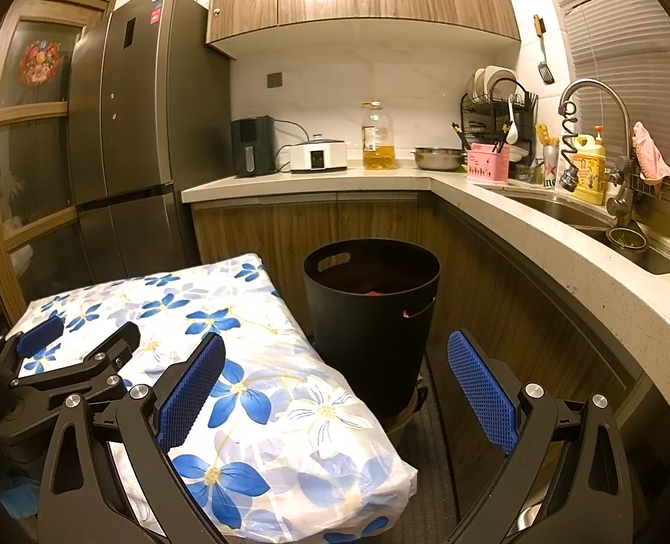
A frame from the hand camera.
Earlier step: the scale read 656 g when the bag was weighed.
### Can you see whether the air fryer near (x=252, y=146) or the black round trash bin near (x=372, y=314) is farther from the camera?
the air fryer

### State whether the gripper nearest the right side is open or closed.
The gripper is open.

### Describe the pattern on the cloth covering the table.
Blue flowers on white

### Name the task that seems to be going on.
Tidying up a kitchen

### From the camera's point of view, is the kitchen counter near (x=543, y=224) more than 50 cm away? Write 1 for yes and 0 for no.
0

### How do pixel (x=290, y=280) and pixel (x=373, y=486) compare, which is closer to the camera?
pixel (x=373, y=486)

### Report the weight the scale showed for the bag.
656 g

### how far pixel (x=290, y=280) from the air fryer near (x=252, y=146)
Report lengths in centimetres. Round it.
around 66 cm

